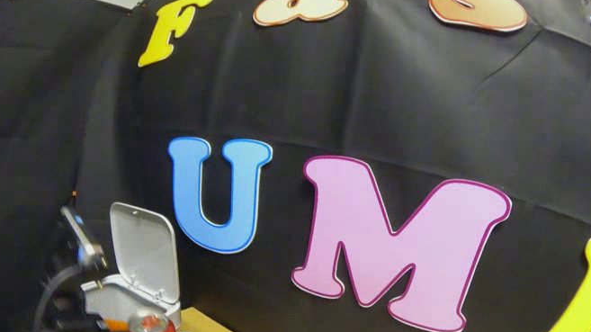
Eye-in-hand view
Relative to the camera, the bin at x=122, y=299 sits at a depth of 508 mm.
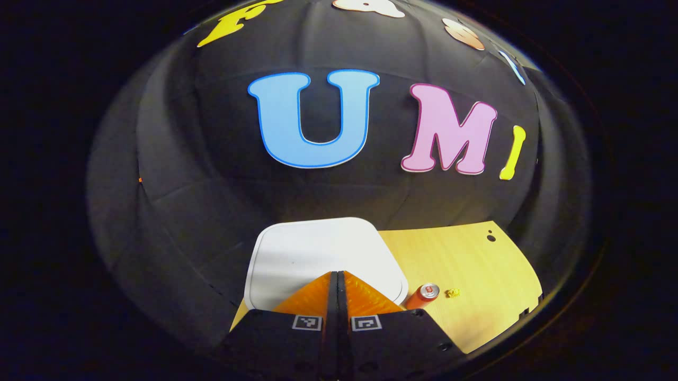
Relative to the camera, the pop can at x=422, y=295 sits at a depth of 301 mm.
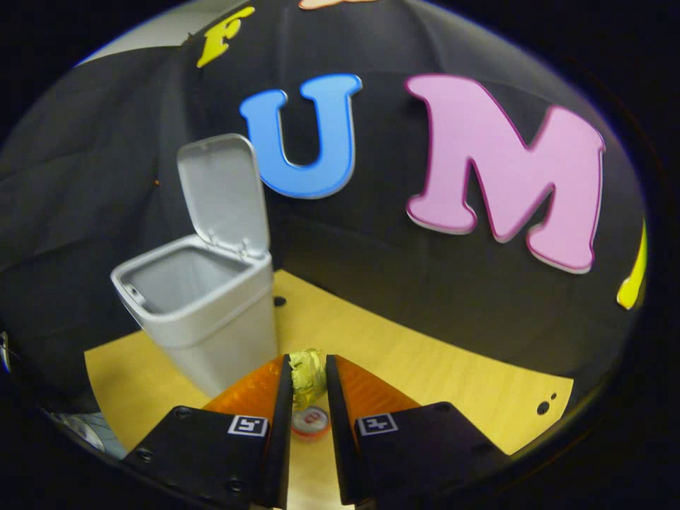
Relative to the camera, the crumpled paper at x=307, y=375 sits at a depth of 111 mm.
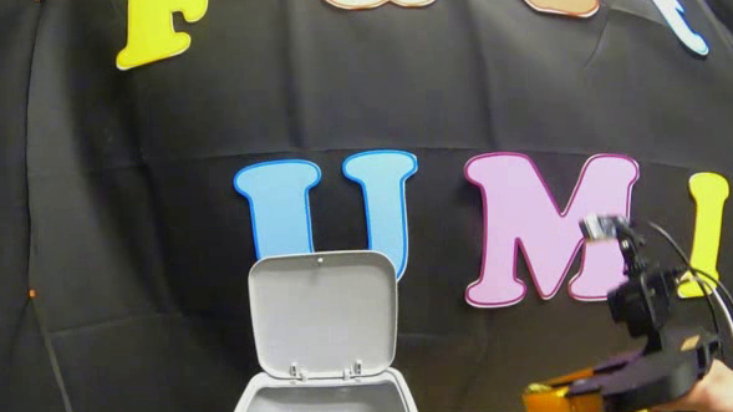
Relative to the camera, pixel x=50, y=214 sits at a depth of 653 mm.
